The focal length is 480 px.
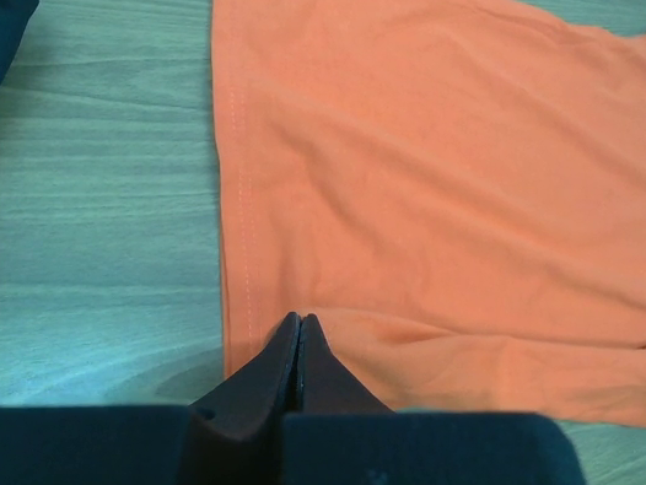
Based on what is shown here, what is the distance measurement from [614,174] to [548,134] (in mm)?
66

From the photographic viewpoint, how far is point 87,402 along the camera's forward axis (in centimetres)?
21.6

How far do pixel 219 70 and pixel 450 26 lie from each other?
0.599 ft

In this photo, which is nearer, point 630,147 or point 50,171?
point 50,171

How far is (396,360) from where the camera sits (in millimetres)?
261

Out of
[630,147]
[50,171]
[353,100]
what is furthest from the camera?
[630,147]

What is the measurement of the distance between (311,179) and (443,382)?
139 millimetres

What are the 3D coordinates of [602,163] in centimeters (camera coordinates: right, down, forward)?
(21.7, -6.1, 37.4)

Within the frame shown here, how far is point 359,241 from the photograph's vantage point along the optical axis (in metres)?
0.285

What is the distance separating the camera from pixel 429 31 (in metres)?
0.354

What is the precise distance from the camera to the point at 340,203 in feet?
0.946

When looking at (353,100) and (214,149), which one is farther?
(353,100)

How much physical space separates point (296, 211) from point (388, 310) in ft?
0.255

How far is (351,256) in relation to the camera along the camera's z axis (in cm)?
28.0

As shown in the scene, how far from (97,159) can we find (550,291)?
290 mm

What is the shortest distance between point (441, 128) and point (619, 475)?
254mm

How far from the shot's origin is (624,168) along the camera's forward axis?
382mm

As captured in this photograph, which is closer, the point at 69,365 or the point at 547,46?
the point at 69,365

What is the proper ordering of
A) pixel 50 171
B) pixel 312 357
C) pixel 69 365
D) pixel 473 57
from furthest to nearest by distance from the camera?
1. pixel 473 57
2. pixel 50 171
3. pixel 69 365
4. pixel 312 357

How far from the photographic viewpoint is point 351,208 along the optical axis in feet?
0.951

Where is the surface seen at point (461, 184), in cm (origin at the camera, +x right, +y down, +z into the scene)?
(9.2, -3.8, 32.2)

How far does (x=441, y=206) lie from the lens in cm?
31.2

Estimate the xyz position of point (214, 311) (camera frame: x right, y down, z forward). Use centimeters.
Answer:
(-5.6, 3.6, 24.7)
